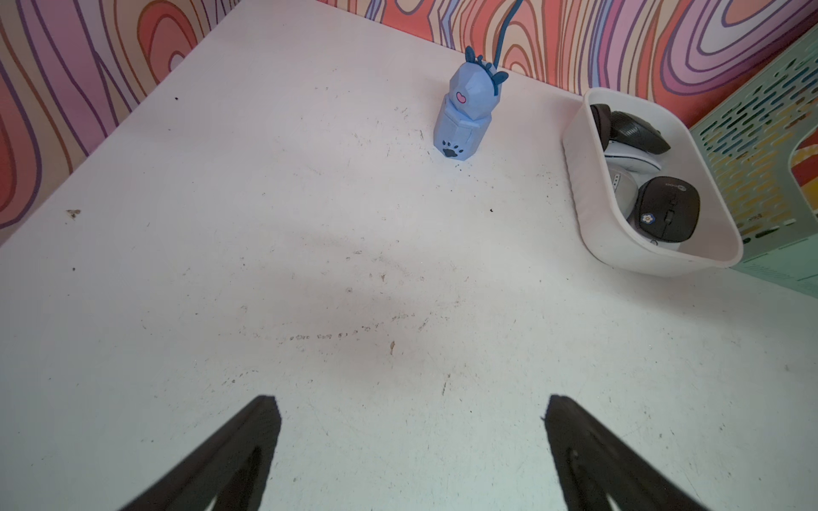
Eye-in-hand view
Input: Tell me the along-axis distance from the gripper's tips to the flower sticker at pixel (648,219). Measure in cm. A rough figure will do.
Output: 26
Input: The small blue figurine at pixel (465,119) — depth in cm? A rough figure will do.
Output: 33
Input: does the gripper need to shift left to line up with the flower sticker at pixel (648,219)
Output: no
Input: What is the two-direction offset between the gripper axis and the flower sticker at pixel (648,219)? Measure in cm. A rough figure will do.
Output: right: 28, down: 3
